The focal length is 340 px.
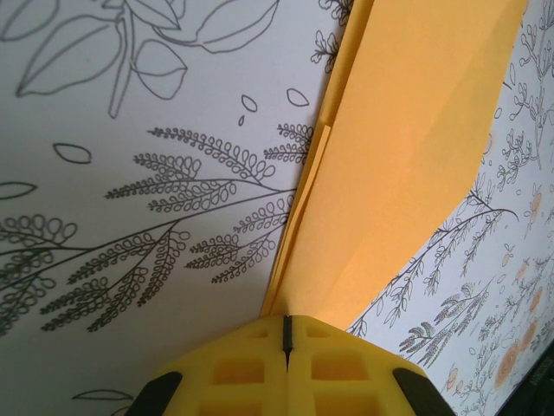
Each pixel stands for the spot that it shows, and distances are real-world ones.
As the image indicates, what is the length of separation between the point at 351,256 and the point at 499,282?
0.15 meters

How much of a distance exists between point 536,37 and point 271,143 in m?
0.15

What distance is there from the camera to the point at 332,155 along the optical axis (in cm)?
8.8

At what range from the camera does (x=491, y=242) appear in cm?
17.6

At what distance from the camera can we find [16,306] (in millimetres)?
55

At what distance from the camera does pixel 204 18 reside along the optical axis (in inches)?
2.43

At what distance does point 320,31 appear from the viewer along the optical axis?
0.255 feet

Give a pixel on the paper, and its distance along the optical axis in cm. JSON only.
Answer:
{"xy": [407, 156], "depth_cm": 10.9}

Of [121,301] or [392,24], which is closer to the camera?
[121,301]

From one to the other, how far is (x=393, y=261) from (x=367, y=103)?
59 mm

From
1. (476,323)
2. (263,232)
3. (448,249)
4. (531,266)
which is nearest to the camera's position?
(263,232)

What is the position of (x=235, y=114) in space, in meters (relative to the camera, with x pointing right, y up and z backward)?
(-0.009, 0.020, -0.070)

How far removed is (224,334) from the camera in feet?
0.27

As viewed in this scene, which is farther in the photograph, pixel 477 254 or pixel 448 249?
pixel 477 254

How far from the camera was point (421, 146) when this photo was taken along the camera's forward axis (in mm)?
112

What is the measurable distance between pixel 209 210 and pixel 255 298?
0.03m

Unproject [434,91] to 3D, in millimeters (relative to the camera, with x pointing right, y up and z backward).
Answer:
(50, 38, -109)

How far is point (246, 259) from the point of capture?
82mm
